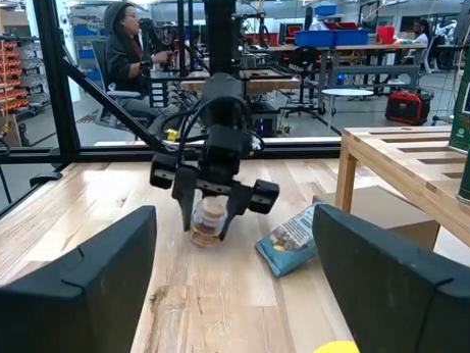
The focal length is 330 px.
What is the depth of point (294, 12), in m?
4.336
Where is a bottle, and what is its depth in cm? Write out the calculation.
Pixel: (210, 211)
Edge pixels: (191, 217), (223, 225)
Span in the image = √((223 - 191)² + (225 - 217)²) = 33 px
Physical span ≈ 4.2 cm
Distance from the camera = focal length · physical span / span in the image = 330 · 4.2 / 33 = 42.0 cm
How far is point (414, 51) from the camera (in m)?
3.994
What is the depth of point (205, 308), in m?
0.345
